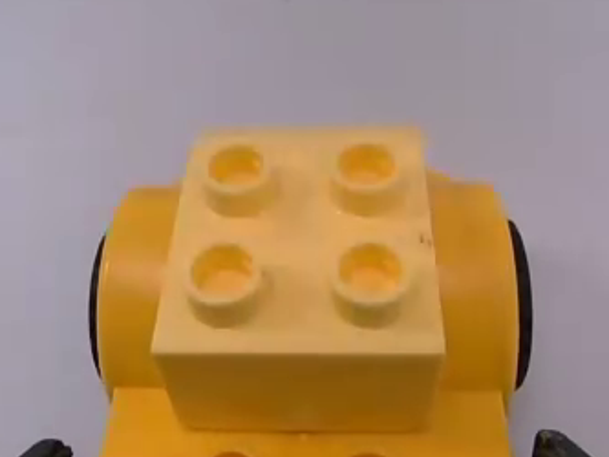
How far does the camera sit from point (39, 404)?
119 millimetres

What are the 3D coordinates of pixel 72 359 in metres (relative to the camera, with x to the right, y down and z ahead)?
(-0.041, 0.023, 0.125)

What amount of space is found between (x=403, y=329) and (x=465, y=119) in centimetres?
9.4

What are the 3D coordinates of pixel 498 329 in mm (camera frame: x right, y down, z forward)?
(24, 12, 88)

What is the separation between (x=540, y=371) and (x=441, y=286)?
0.04m

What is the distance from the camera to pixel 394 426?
0.08 meters

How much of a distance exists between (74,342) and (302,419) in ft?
0.20

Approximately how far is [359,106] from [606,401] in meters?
0.08

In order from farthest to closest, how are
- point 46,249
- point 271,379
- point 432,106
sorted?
point 432,106, point 46,249, point 271,379

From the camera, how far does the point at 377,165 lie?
8.8 cm

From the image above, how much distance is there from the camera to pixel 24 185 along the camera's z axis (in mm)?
155

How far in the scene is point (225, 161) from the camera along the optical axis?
0.287ft

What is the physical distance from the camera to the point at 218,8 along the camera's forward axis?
19.5 cm

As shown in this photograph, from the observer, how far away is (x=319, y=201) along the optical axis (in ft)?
0.28

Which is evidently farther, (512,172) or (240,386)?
(512,172)

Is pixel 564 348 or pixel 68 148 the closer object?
pixel 564 348

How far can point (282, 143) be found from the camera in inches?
3.53

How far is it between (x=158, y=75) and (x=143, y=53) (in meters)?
0.01

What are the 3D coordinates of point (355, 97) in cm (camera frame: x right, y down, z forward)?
(1.2, -3.0, 16.6)

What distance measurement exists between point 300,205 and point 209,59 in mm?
107

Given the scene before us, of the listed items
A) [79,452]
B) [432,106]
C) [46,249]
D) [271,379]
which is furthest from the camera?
[432,106]

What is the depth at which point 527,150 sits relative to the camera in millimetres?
150

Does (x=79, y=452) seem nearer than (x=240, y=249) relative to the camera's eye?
No
